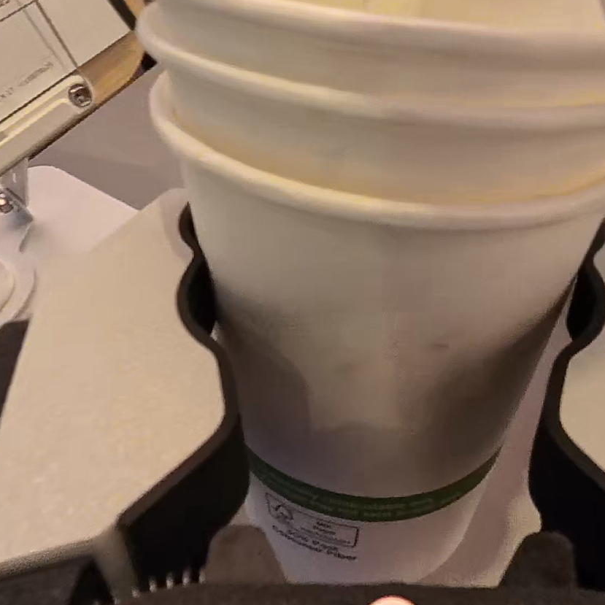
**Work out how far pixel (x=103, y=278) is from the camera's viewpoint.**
It's 10.2 cm away.

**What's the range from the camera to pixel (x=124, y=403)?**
8.1 cm or so.

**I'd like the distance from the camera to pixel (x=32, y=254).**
It's about 45.3 cm away.

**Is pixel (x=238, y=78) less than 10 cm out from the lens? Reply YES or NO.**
YES.

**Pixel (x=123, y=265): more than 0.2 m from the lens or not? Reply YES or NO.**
NO.

